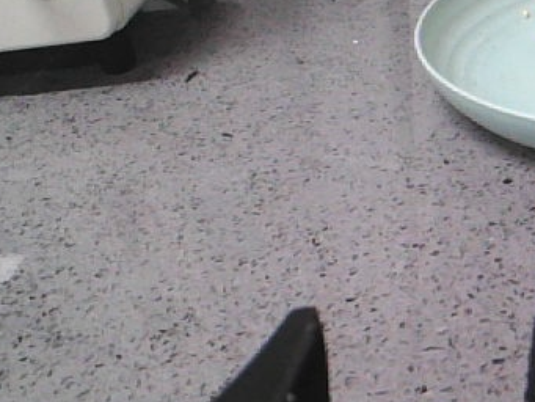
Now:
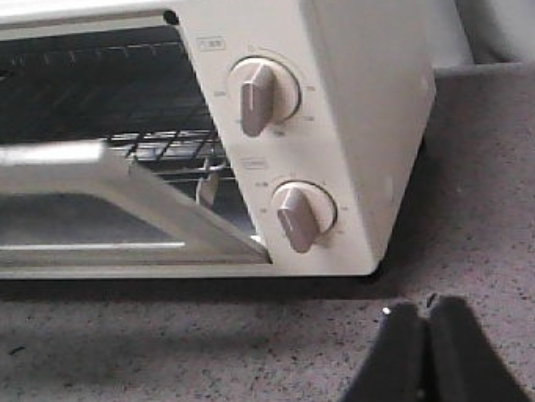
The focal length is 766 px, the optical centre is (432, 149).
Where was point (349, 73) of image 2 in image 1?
out of view
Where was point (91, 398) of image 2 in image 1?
out of view
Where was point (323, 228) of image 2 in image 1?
out of view
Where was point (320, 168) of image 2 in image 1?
out of view
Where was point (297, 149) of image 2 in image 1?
out of view
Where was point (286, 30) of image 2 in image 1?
out of view
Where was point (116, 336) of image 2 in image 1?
out of view
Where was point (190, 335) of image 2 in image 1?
out of view
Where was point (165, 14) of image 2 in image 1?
out of view
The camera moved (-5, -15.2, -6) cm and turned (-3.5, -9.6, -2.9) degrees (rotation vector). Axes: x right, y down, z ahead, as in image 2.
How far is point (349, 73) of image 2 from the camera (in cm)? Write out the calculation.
Same point in image 1: out of view, so can't triangulate
Estimated depth ≈ 40.0 cm
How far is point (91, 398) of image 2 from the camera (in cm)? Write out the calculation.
Same point in image 1: out of view, so can't triangulate
Estimated depth ≈ 43.6 cm
